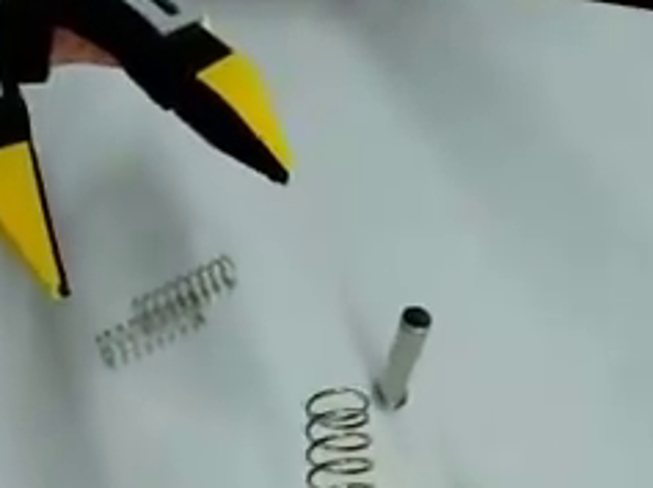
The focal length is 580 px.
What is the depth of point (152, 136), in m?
0.36
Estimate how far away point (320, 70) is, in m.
0.43
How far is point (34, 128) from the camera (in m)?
0.36
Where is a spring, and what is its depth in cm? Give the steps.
Location: (166, 315)
Edges: (97, 348), (235, 279)
Size in pixels = sqrt((235 - 97)^2 + (348 - 279)^2) = 154 px
Actual size ≈ 7.6 cm
Distance from the camera = focal length * actual size / size in pixels = 580 * 7.6 / 154 = 28.6 cm
